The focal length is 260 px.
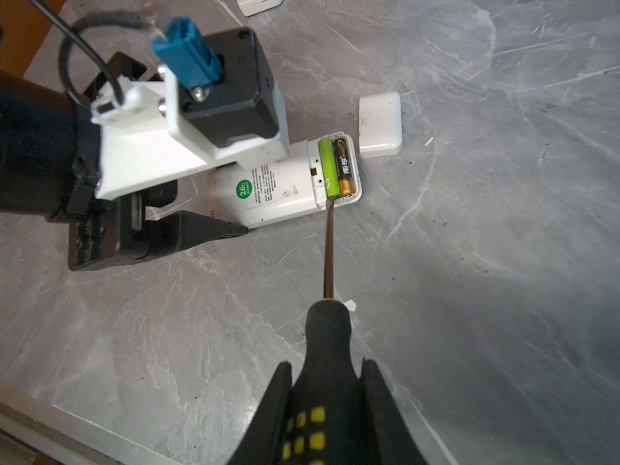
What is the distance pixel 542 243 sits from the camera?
158 millimetres

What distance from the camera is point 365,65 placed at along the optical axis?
0.24 metres

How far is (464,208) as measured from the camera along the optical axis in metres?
0.18

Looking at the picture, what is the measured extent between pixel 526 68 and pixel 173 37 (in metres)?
0.25

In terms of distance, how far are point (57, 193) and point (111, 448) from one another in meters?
0.21

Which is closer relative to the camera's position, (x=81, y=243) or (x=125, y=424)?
(x=81, y=243)

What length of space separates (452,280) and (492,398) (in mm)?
65

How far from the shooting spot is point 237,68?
0.09 metres

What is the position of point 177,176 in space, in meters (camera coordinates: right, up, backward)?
(-0.059, 0.024, -0.121)

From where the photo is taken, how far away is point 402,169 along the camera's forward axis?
0.20m

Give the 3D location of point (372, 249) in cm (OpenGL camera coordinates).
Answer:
(4.7, -1.2, -19.4)

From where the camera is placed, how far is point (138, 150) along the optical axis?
0.391ft

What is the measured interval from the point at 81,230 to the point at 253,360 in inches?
5.24

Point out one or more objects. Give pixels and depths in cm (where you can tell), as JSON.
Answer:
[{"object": "white battery cover", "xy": [379, 125], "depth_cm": 20.7}, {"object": "green battery", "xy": [328, 167], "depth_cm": 19.6}, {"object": "black-and-yellow screwdriver", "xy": [326, 334]}]

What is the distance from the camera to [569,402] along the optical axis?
5.33 inches

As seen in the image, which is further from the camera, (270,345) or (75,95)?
(270,345)

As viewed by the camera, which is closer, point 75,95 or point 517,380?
point 75,95

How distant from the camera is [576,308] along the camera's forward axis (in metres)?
0.14
